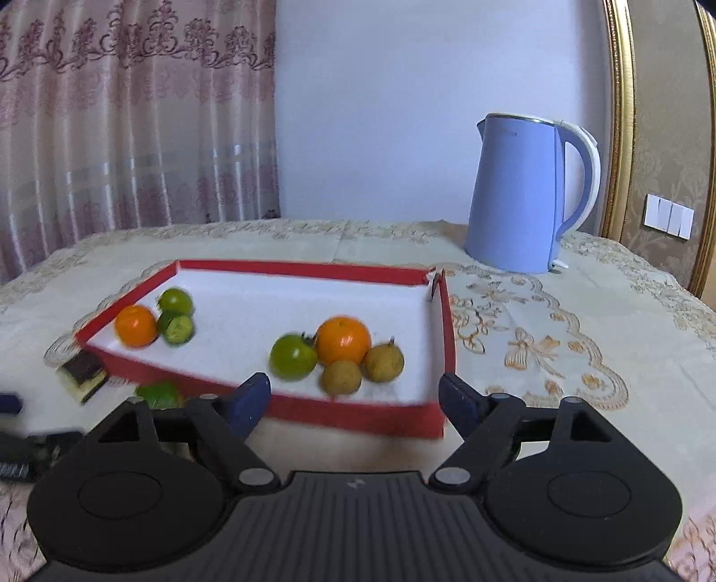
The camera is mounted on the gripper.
Seen from the camera, the spot at pixel column 135, row 222 lies further off than the spot at pixel column 529, row 216 by about forty-eight centimetres.
In camera coordinates, the spot at pixel column 444, row 350 has a depth of twenty-four centimetres.
Measured point to point, the spot at pixel column 525, row 372 and the spot at pixel column 444, row 350 are seven centimetres apart.
The z-distance from the camera to the spot at pixel column 622, row 288 is thirty-nine centimetres.
Between the spot at pixel column 461, row 402 and the spot at pixel column 234, row 134, the greater distance from the camera belongs to the spot at pixel column 234, row 134.
The image puts the spot at pixel column 525, row 372 at a depth of twenty-four centimetres.
